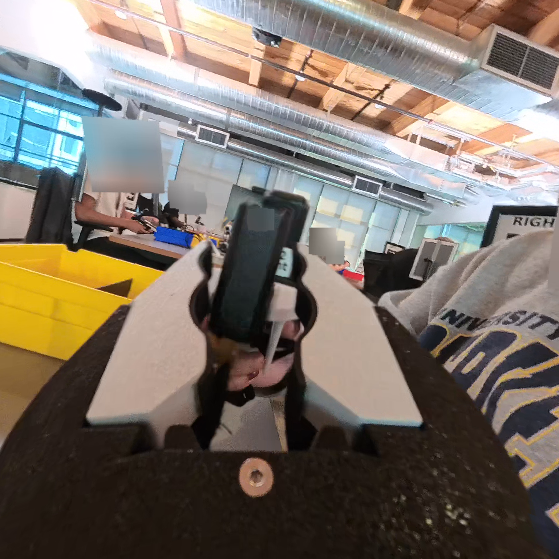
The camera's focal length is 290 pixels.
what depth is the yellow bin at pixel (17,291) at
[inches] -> Roughly 12.4 in
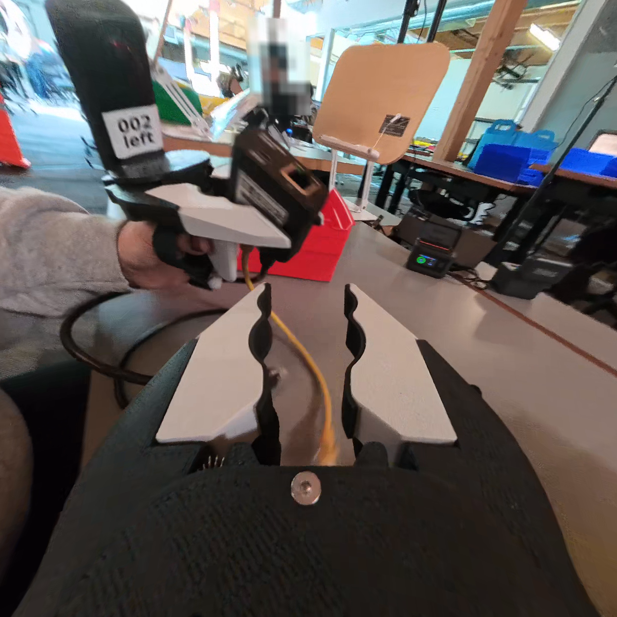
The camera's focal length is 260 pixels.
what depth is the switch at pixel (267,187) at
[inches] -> Roughly 4.9 in
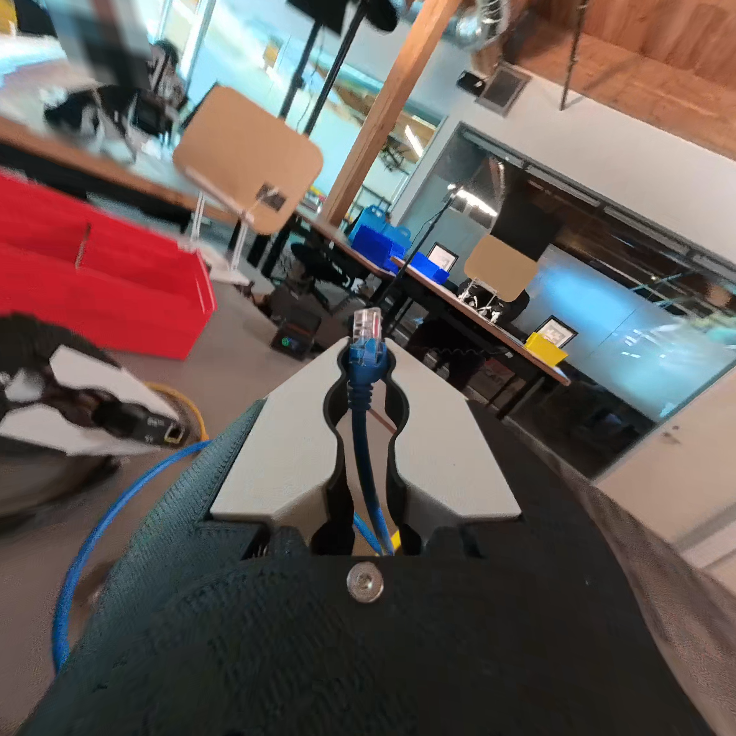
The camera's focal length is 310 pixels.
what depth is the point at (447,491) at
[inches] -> Roughly 2.7 in
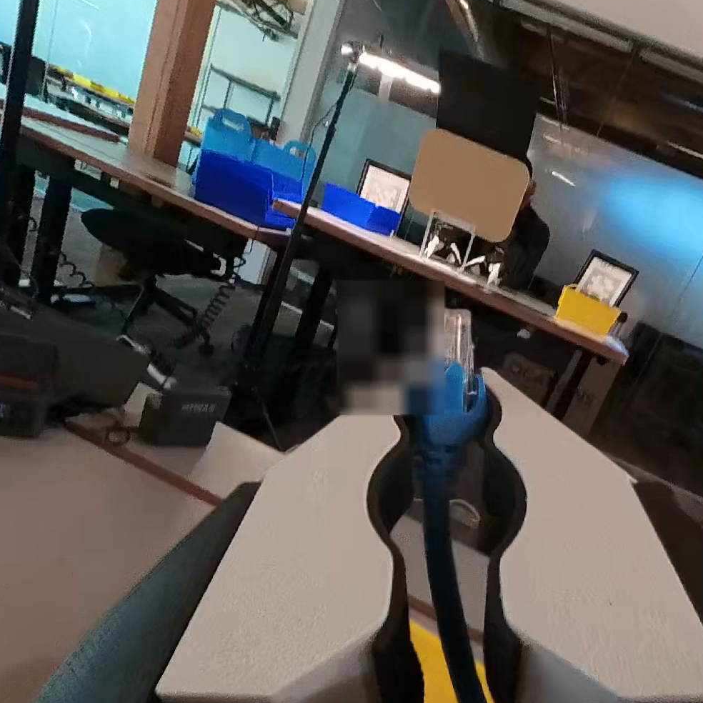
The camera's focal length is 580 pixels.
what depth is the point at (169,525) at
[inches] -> Roughly 23.2 in
